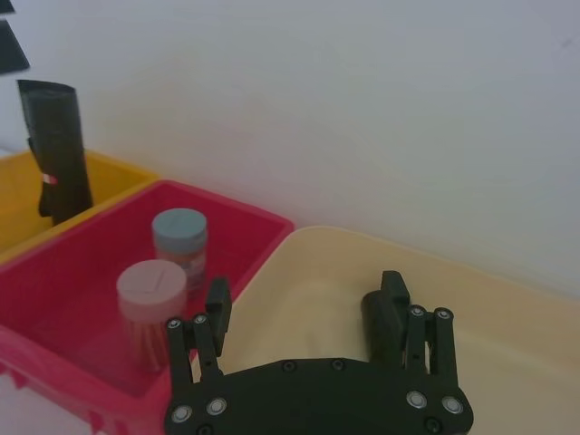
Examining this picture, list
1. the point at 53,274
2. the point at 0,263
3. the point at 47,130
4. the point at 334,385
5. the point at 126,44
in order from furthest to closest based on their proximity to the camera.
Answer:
the point at 126,44, the point at 47,130, the point at 53,274, the point at 0,263, the point at 334,385

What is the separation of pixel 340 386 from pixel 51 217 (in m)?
0.433

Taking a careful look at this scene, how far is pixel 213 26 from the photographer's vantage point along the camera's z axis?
360mm

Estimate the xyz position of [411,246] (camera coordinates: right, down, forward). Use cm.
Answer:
(13.2, 3.2, 39.1)

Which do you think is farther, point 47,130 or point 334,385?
point 47,130

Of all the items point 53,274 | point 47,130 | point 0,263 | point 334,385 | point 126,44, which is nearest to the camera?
point 334,385

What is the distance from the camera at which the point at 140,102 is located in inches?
17.49

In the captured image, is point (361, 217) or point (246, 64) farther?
point (361, 217)

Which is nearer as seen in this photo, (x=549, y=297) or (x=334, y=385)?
(x=334, y=385)

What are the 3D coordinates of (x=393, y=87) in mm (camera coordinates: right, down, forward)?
(91, -116, 315)

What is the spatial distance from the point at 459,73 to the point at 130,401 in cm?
33.0

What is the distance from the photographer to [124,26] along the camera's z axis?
15.86 inches

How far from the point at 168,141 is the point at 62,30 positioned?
0.613 feet

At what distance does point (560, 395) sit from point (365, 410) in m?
0.345

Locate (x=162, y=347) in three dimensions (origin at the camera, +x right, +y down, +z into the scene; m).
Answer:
(-0.099, 0.100, 0.273)

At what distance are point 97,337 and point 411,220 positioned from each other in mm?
323

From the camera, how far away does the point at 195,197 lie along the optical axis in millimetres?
408

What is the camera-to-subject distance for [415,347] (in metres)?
0.129

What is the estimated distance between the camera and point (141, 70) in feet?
1.381

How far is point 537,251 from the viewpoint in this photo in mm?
339

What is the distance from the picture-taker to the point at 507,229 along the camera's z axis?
1.112 ft

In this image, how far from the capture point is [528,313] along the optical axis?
13.30 inches

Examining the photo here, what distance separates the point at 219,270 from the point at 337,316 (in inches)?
5.43
